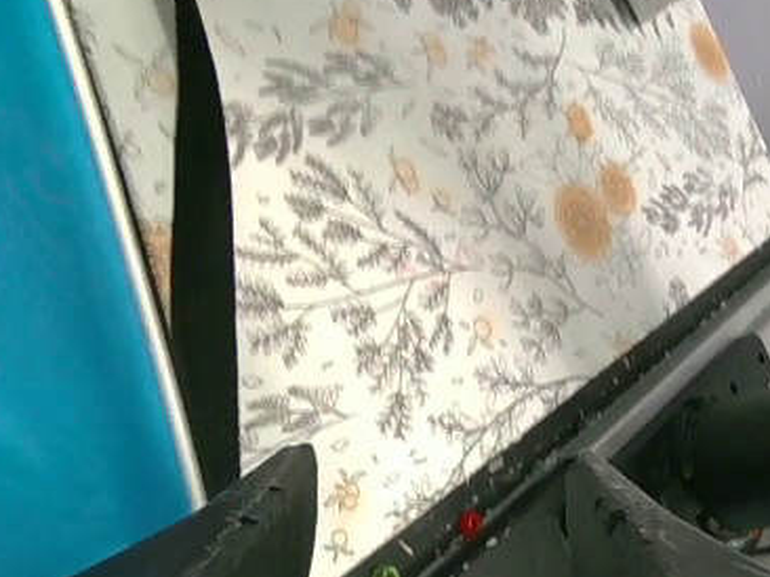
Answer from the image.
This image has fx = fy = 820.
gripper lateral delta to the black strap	73 mm left
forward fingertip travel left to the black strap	86 mm
